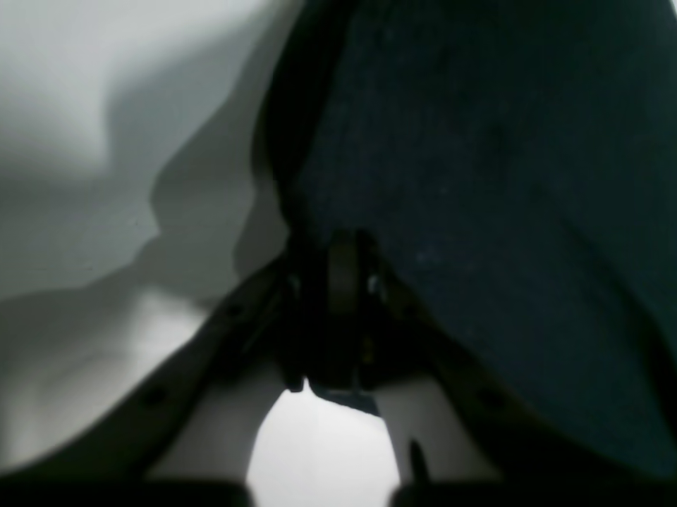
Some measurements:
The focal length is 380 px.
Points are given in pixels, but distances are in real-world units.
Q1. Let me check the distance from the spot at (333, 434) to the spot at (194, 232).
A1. 3.6 inches

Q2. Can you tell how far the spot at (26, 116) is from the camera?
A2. 3.7 inches

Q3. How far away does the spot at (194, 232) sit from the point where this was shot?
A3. 4.6 inches

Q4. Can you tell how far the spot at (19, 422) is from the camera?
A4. 4.0 inches

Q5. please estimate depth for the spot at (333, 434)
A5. 5.8 inches

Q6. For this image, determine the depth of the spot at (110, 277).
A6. 4.2 inches

